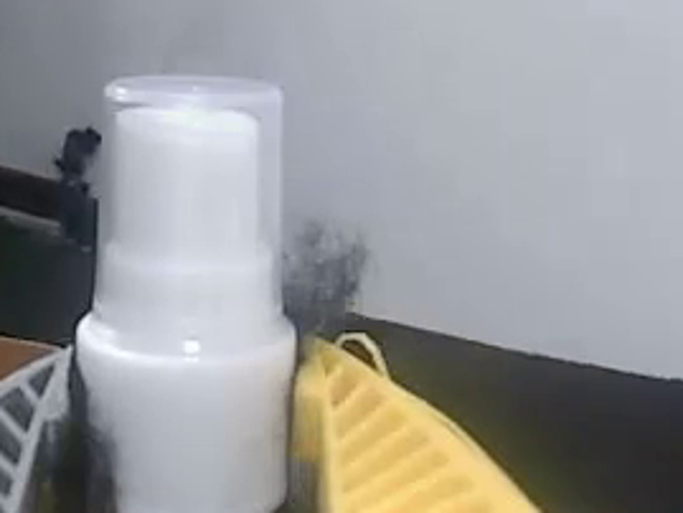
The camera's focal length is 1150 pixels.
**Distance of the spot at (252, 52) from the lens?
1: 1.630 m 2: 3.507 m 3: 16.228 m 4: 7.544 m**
1

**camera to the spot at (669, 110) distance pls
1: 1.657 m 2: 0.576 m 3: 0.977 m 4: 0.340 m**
3

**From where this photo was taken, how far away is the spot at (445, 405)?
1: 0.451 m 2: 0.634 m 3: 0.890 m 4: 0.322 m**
2

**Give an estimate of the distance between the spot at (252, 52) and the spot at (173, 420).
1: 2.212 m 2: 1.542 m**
2

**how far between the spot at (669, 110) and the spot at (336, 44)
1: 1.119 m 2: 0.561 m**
2

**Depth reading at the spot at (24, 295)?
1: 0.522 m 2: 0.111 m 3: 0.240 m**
1

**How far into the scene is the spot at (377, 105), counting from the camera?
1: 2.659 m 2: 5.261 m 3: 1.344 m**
3

